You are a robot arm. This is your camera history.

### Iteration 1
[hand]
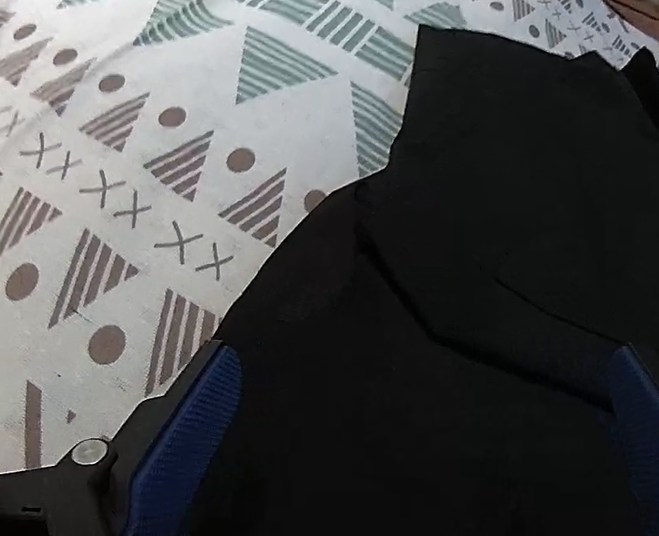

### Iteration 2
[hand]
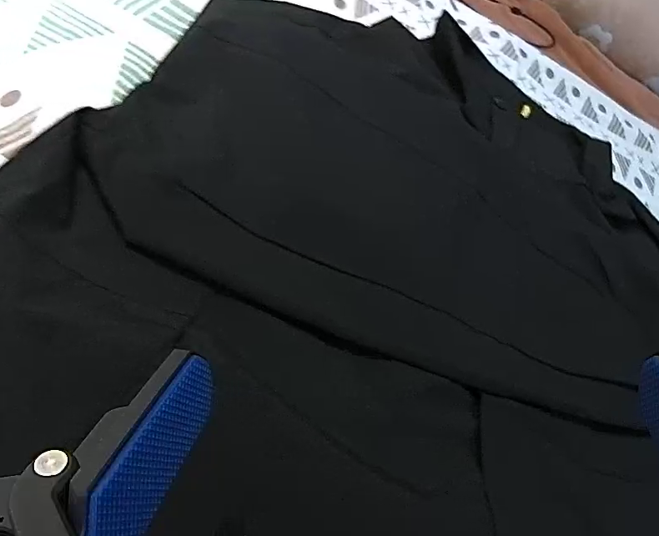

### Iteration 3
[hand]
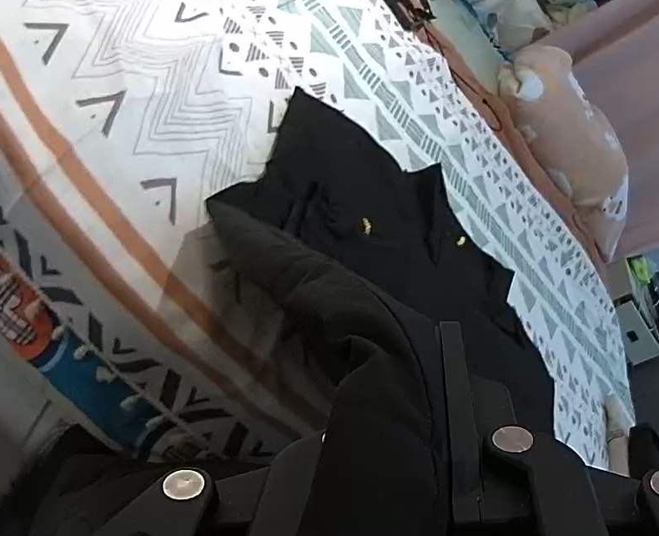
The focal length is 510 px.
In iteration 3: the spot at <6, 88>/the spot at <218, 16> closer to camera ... The spot at <6, 88>.
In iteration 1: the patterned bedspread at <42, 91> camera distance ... 24.5 cm.
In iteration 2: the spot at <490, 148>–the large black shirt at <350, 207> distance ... 16.8 cm.
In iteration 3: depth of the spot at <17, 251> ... 33.9 cm.
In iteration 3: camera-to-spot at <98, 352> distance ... 39.6 cm.
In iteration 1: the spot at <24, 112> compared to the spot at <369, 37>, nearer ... The spot at <24, 112>.
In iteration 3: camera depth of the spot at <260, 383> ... 40.0 cm.
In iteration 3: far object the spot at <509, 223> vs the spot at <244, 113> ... The spot at <509, 223>.
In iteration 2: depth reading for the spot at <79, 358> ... 19.1 cm.
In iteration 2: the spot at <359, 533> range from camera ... 19.2 cm.
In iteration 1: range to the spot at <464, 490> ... 18.6 cm.
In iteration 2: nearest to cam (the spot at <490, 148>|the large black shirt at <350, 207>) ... The large black shirt at <350, 207>.
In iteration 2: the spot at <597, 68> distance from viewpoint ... 66.6 cm.
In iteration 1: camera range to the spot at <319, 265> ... 21.9 cm.
